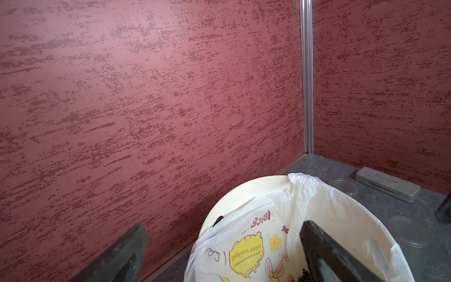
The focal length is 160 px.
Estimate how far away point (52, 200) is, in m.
0.36
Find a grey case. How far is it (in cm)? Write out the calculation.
Position in the image: (387, 184)
Endpoints: (384, 192), (390, 175)
Apparent span = √((390 - 384)² + (192 - 175)²) = 18 px
Physical span ≈ 6.9 cm
Distance = focal length × physical span / apparent span = 160 × 6.9 / 18 = 61.3 cm
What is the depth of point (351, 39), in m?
0.60
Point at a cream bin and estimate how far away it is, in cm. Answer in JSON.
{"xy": [244, 193], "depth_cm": 34.2}
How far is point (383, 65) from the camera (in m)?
0.56
